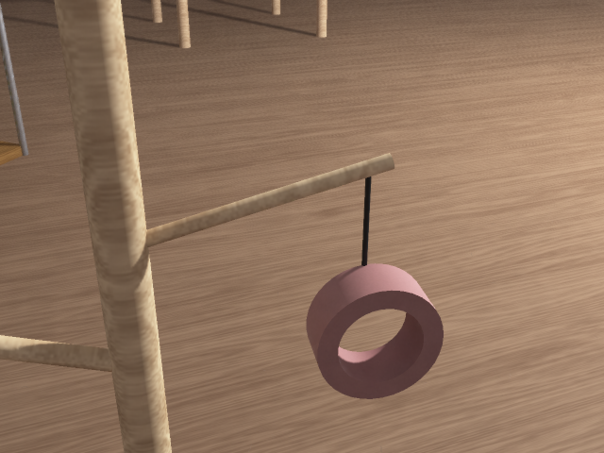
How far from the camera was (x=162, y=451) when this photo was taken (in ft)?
0.87

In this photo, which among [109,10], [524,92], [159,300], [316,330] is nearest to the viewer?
[109,10]

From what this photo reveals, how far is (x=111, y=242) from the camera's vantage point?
22.1 centimetres

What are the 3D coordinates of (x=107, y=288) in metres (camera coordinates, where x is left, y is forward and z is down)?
(0.065, 0.230, 0.021)

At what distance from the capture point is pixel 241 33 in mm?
1934

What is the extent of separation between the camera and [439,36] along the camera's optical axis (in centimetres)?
189.9

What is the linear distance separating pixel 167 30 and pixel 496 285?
150.8 cm

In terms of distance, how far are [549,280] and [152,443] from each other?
22.68 inches

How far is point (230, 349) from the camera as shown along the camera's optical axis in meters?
0.63

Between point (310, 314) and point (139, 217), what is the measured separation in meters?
0.07

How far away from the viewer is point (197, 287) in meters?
0.73

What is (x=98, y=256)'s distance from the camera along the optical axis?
22.5cm

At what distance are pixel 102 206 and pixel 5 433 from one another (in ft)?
1.30

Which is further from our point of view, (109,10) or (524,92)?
(524,92)

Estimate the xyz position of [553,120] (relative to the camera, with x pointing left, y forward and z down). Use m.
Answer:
(-0.449, 1.232, -0.190)

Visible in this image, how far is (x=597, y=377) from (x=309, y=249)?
0.34m

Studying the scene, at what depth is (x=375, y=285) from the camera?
0.24 m

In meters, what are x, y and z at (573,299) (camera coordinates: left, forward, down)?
(-0.277, 0.705, 0.075)

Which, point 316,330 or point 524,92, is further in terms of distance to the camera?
point 524,92

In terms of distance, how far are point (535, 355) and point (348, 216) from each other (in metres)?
0.33

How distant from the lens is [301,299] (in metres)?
0.70

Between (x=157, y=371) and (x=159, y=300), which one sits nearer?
(x=157, y=371)

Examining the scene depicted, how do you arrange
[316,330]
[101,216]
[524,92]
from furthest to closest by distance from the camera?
1. [524,92]
2. [316,330]
3. [101,216]
